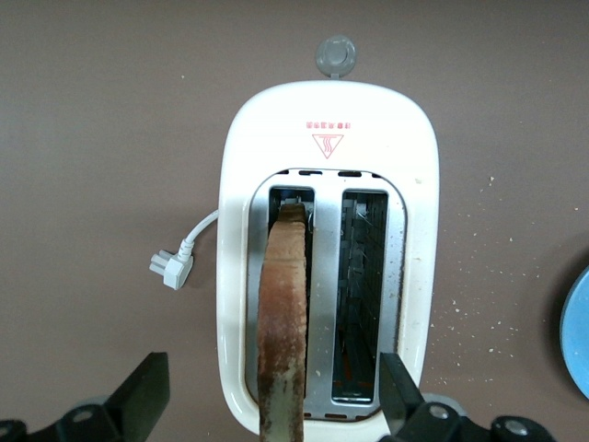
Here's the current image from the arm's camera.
**Check whether the blue plate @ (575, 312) sits less than 20 inches away from the jaw tips.**
Yes

